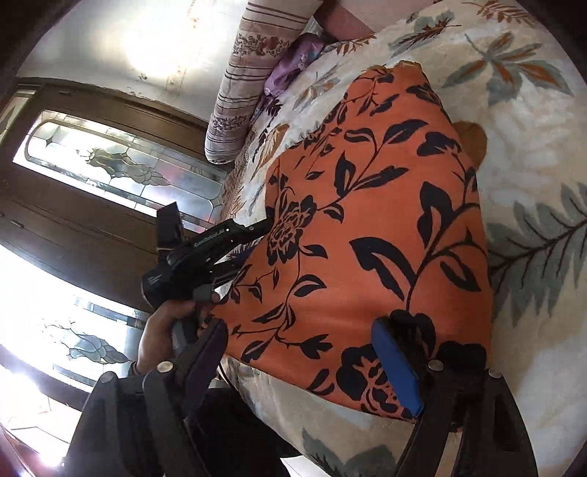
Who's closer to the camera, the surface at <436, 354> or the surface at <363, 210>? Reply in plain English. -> the surface at <436, 354>
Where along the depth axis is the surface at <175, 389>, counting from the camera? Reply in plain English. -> The depth is 6.1cm.
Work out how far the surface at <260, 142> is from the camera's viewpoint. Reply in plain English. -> I'd estimate 58.6cm.
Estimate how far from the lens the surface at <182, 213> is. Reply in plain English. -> 96.1cm from the camera.
